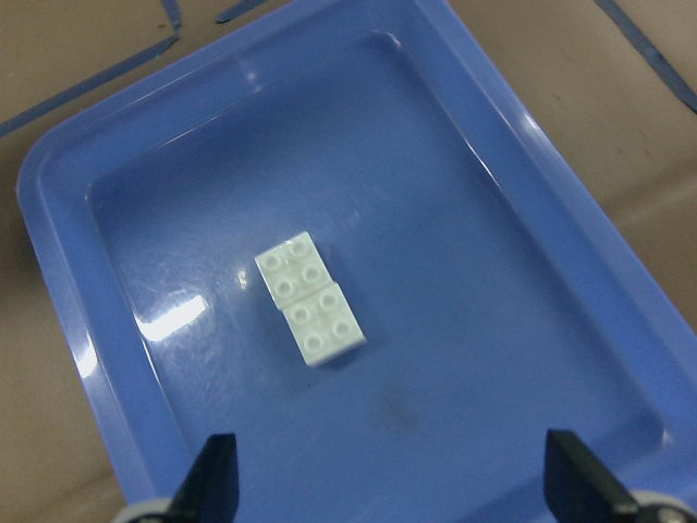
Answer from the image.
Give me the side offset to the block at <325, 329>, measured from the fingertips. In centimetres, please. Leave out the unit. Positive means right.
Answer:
-2.5
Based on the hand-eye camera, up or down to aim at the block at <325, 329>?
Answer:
up
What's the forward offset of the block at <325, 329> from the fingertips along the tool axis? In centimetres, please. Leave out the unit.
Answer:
9.8
